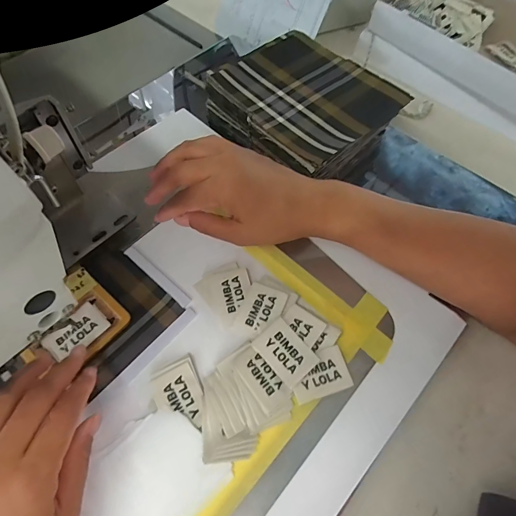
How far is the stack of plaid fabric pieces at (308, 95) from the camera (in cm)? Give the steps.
Edges: (208, 72), (357, 154)
Real size ≈ 19.2 cm
Size in pixels = √((357 - 208)² + (154 - 72)²) = 170 px
Focal length ≈ 360 px
Distance = focal length × real size / size in pixels = 360 × 19.2 / 170 = 40.7 cm
